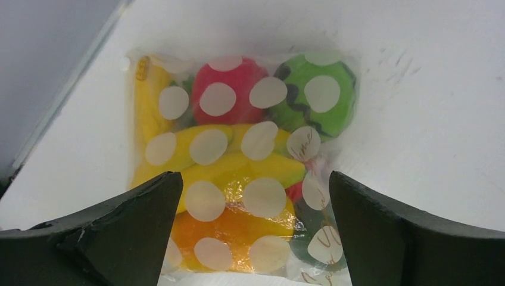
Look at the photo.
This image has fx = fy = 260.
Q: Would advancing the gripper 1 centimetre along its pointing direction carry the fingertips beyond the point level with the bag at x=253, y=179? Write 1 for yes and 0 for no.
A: 0
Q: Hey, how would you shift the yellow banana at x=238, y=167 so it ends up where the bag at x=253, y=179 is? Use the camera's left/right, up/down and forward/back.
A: 1.2 centimetres right; 0.9 centimetres down; 0.2 centimetres back.
